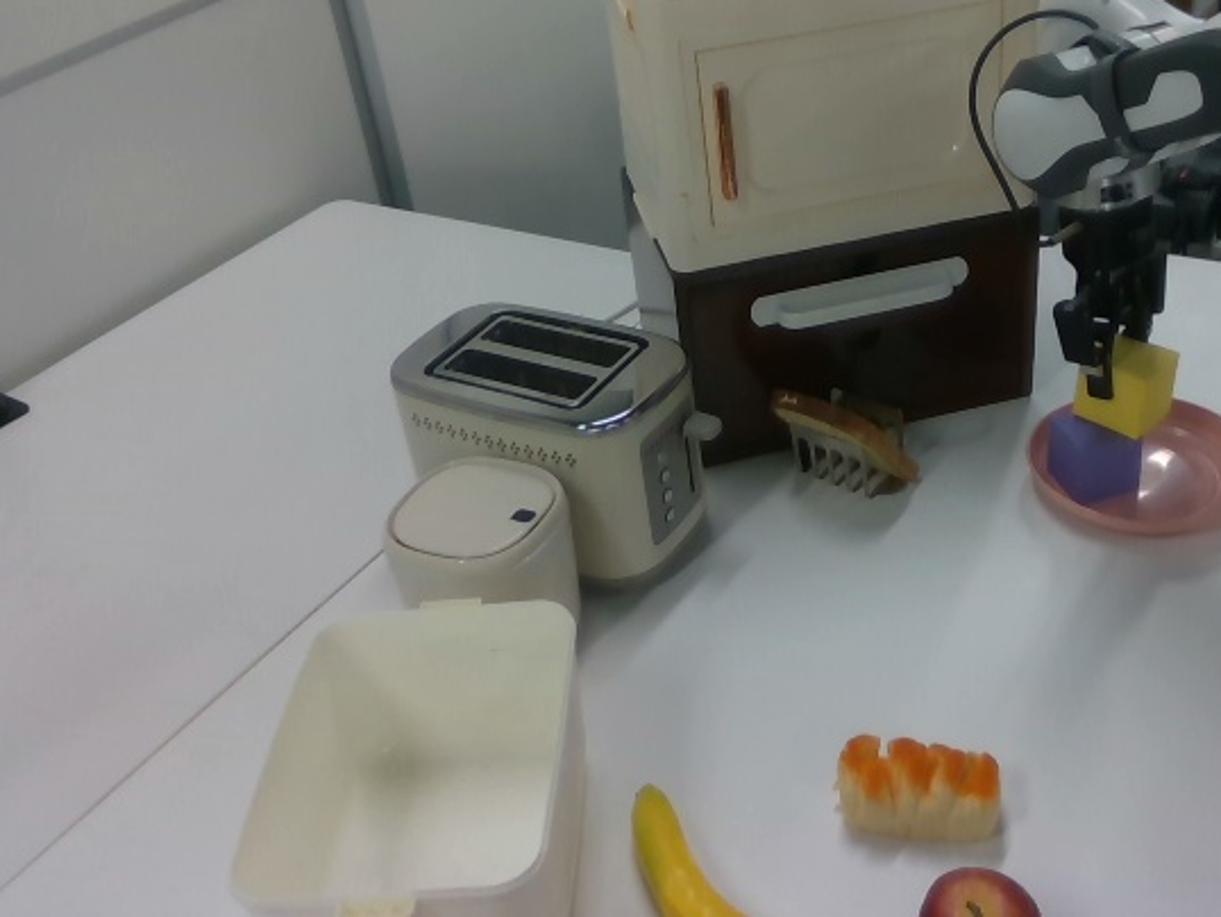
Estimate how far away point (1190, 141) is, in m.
0.998
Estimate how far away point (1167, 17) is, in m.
1.005
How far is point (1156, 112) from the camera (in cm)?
86.3
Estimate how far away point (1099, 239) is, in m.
1.121
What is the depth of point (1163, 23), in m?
0.997
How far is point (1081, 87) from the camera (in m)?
0.917
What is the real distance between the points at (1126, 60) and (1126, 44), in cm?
11.2
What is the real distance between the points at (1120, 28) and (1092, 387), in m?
0.315
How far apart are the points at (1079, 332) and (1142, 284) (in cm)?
8.1
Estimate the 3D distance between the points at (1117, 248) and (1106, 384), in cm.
12.7
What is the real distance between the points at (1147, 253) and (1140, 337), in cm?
10.6
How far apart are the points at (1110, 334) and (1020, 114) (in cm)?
26.5
